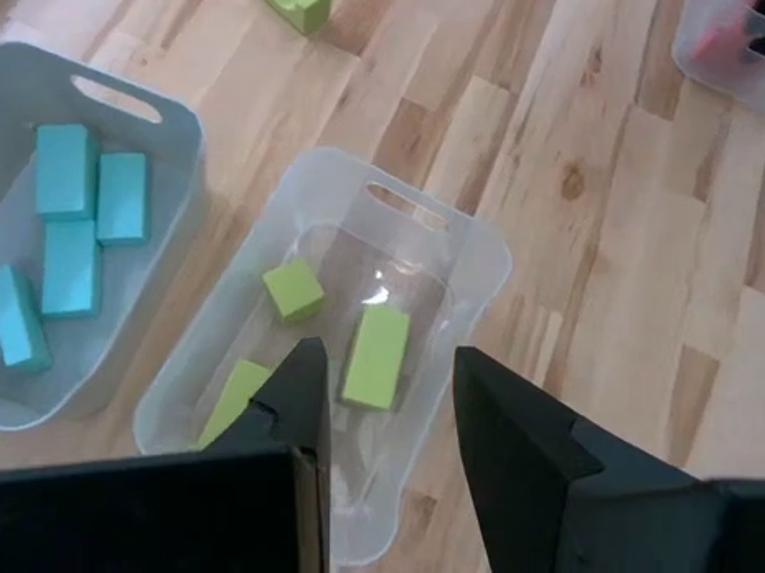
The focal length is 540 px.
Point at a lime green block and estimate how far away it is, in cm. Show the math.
Pixel: (297, 293)
Endpoints: (274, 300), (318, 280)
Apparent size = √((318 - 274)² + (300 - 280)²) = 48 px
Actual size ≈ 3.0 cm
Depth = focal length · actual size / apparent size = 540 · 3.0 / 48 = 33.8 cm
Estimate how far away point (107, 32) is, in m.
0.406
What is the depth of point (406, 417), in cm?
35.6
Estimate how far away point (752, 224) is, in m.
0.442
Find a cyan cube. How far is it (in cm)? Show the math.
Pixel: (66, 145)
Endpoints: (37, 172), (94, 172)
Apparent size = 94 - 37 = 57 px
Actual size ≈ 3.4 cm
Depth = focal length · actual size / apparent size = 540 · 3.4 / 57 = 32.2 cm
